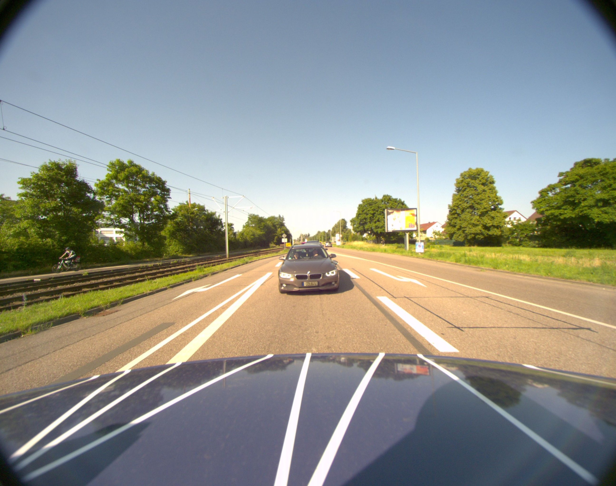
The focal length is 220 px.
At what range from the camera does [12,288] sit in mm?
10275

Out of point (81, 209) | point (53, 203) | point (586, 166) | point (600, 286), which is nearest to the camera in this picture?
point (600, 286)

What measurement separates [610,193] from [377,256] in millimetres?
22626

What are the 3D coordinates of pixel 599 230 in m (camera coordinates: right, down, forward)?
(37.88, -1.98, 28.22)

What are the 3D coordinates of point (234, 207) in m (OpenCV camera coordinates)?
(-8.64, -4.44, 25.08)

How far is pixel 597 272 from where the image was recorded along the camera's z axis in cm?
818

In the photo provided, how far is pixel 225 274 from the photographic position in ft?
41.3

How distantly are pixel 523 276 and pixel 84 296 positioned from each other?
57.6 feet

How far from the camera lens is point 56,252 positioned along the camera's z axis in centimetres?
1752

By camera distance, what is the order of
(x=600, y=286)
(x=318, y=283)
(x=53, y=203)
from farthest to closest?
(x=53, y=203)
(x=600, y=286)
(x=318, y=283)

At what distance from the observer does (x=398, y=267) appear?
13.1m

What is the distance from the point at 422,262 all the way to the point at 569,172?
2828 centimetres

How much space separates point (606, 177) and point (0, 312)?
43.4 meters

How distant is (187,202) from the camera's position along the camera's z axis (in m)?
39.1

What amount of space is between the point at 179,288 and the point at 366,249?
1113 inches

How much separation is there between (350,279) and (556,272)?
8.39 metres

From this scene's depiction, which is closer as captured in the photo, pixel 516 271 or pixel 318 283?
pixel 318 283

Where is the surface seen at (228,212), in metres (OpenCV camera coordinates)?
(-9.35, -3.80, 25.16)

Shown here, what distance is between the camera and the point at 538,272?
9231 mm

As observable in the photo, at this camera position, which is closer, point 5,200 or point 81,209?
point 81,209

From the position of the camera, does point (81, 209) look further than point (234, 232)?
No

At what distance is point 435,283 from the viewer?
8.06m

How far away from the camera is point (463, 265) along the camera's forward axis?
1289 centimetres
